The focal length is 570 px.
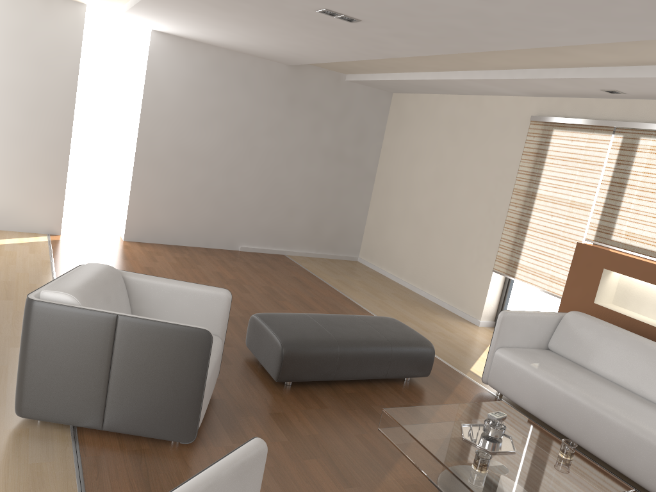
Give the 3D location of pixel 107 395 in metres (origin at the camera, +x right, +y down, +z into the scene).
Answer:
(-1.08, 0.73, 2.78)

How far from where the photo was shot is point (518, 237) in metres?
5.88

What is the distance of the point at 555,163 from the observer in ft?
18.2

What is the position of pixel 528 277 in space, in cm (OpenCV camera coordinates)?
(202, 32, 573)

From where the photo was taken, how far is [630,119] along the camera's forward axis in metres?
4.93

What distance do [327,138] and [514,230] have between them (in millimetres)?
3062

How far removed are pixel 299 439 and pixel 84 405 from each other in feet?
3.78

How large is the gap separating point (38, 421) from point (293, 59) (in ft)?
16.6

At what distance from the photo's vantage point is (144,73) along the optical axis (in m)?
6.68

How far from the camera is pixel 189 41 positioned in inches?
266

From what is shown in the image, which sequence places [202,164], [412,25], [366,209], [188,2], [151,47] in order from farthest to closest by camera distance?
[366,209] > [202,164] > [151,47] > [188,2] > [412,25]

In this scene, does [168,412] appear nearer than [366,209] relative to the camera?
Yes

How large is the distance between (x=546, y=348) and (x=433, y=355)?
1.05 m

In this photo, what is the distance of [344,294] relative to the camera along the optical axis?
6.50 m

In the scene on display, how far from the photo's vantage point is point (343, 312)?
5.77m

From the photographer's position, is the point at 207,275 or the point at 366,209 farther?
the point at 366,209

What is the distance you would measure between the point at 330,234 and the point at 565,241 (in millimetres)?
3644

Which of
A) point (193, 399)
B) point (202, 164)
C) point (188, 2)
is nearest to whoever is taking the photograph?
point (193, 399)

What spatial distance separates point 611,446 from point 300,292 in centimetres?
350

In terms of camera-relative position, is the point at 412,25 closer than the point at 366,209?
Yes

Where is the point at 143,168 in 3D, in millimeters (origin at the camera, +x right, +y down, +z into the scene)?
(-2226, -933, 6865)

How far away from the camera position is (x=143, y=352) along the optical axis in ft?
8.98

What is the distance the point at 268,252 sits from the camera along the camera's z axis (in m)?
7.87
